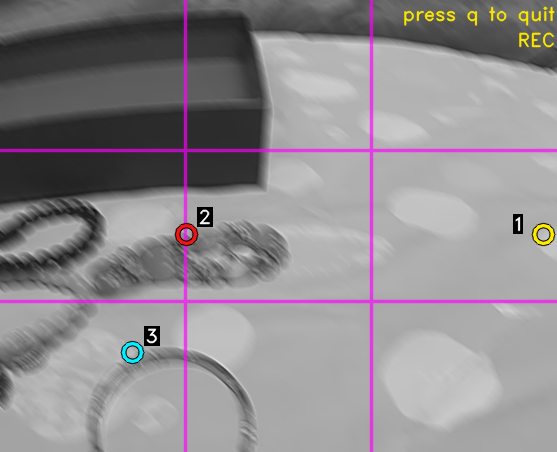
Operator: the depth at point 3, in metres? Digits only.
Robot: 0.186
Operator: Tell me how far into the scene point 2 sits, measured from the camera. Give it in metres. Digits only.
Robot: 0.246
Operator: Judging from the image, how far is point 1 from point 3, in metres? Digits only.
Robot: 0.225
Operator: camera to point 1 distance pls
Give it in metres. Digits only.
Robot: 0.270
